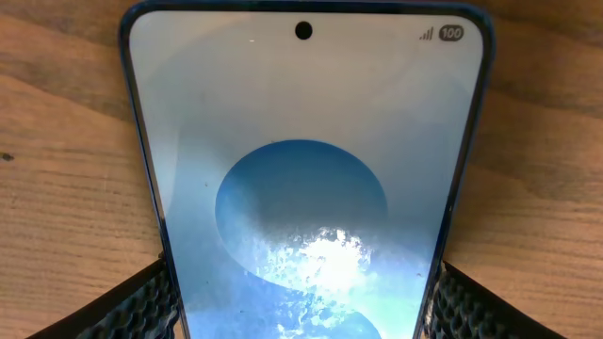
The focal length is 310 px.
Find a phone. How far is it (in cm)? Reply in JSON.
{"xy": [306, 99], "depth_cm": 6.4}
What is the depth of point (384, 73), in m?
0.062
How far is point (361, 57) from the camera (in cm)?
6.0
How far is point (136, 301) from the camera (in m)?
0.076
